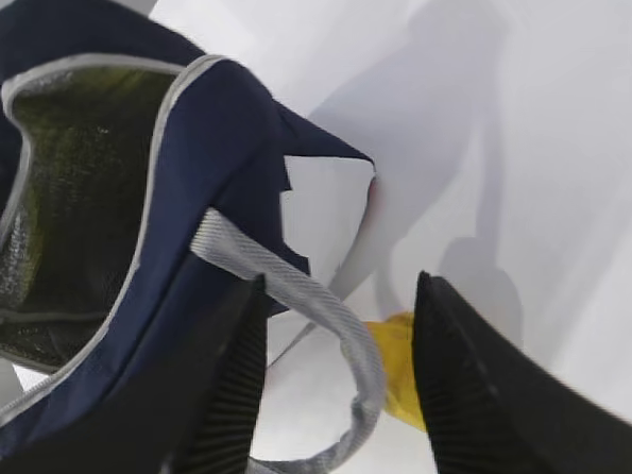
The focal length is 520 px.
Q1. left or right of the jaws: the pear seen at (395, 366)
Use a full sentence.
A1. The pear seen at (395, 366) lies to the gripper's right.

Q2. In the image seen by the wrist camera, must the arm shift upward or downward to aim at the pear seen at (395, 366)? Use a full sentence.
A2. For the jaws to point directly at the pear seen at (395, 366), the camera frame direction is down.

Q3. What's the forward offset of the pear seen at (395, 366) from the fingertips along the tool axis (m)? Use a full sentence.
A3. The forward offset of the pear seen at (395, 366) from the gripper's fingertips along the approach axis is 0.116m.

